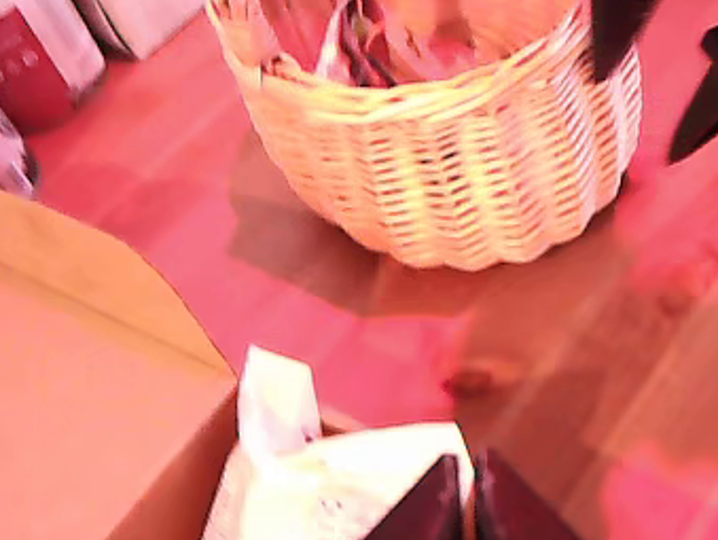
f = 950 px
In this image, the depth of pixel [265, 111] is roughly 422 millimetres.
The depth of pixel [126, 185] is 592 millimetres.
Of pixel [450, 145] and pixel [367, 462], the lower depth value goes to pixel [367, 462].
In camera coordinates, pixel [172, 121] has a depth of 620 millimetres.
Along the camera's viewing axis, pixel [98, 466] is 386 millimetres out.
